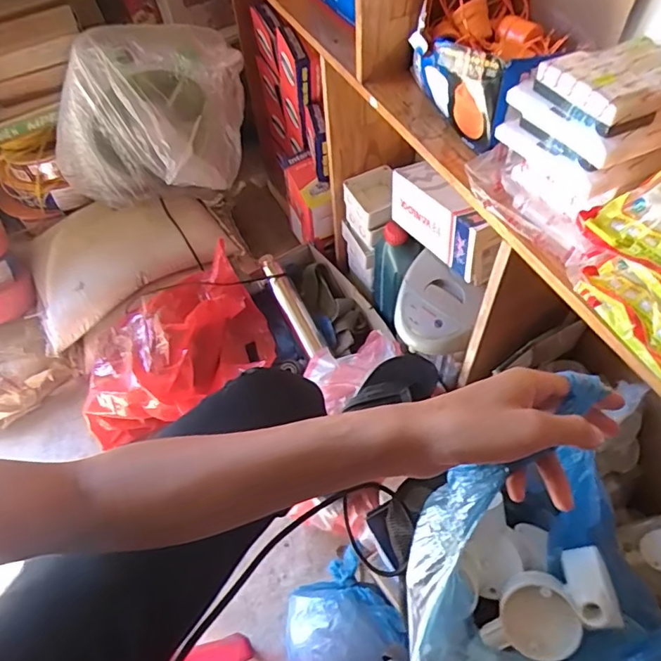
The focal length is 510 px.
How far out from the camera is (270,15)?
1.065 metres

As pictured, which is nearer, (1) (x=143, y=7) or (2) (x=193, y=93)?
(2) (x=193, y=93)

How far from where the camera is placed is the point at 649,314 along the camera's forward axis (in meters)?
0.451

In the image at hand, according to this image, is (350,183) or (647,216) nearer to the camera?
(647,216)

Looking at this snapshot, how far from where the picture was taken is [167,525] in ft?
1.184

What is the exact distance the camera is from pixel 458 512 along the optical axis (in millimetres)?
416

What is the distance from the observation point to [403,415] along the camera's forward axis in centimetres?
33.2

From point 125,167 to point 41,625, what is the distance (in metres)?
1.092

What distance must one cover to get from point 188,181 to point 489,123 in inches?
32.78

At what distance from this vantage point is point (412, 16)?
728mm

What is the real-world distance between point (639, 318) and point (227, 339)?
88.0 cm

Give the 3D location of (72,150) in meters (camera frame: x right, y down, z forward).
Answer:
(-0.613, -0.429, 1.218)

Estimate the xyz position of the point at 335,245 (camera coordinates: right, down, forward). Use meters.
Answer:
(0.011, -0.210, 1.256)

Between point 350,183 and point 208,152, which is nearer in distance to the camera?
point 350,183

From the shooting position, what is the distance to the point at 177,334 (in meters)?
1.104

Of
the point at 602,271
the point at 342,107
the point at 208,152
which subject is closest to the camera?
the point at 602,271

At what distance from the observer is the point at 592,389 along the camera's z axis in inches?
14.29

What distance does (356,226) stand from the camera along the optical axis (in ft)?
3.625

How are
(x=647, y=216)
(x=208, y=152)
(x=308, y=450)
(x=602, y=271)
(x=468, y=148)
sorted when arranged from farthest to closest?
(x=208, y=152) > (x=468, y=148) > (x=602, y=271) > (x=647, y=216) > (x=308, y=450)

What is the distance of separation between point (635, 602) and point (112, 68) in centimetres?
127.0

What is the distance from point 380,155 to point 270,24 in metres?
0.375

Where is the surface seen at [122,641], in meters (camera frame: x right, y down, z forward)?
(-0.179, 0.267, 0.440)

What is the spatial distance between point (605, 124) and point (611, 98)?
21mm
